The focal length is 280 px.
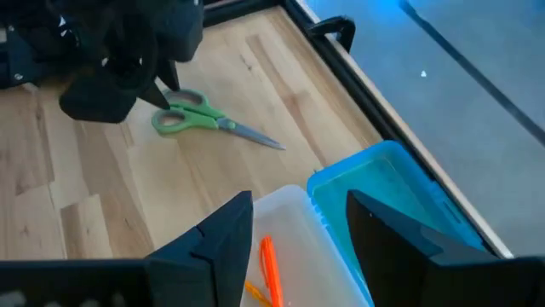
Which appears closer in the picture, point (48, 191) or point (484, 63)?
point (48, 191)

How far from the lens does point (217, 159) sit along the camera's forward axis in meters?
0.36

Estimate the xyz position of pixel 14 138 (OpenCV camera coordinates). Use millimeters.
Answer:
(-349, -21, 364)

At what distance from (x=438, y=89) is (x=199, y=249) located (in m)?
1.80

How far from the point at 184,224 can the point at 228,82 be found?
0.21 meters

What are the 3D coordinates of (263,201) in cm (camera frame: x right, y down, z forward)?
(-1.6, 5.6, 33.4)

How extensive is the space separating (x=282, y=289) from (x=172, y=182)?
18.2 cm

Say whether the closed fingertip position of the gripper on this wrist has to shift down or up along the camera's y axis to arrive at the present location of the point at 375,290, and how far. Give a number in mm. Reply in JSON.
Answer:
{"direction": "down", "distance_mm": 22}

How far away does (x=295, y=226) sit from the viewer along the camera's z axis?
0.32 metres

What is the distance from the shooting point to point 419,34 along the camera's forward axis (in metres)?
1.75

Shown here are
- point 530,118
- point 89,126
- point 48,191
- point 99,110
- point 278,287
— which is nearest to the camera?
point 99,110

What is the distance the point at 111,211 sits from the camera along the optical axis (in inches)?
12.81

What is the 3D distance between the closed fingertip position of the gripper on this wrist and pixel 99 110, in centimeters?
23.5

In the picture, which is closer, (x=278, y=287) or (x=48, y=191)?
(x=278, y=287)

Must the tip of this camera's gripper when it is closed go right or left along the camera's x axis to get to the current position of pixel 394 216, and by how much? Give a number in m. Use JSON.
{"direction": "right", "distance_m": 0.024}

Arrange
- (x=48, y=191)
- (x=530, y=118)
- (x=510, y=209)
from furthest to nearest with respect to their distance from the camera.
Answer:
(x=530, y=118), (x=510, y=209), (x=48, y=191)

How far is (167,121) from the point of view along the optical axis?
0.38 metres

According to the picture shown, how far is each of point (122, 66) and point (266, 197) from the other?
20.6 cm

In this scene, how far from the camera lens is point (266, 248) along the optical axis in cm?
30.7

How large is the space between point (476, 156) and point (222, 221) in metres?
1.64

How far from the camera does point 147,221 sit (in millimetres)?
322

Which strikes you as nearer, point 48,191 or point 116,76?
point 116,76

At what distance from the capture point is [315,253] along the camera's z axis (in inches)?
12.20

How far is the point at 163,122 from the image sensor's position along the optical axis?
1.248ft

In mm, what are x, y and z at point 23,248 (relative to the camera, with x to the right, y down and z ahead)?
(-282, 104, 304)

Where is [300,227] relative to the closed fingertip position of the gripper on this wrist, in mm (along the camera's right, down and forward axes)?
(16, 66, 213)

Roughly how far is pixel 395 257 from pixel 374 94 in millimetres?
361
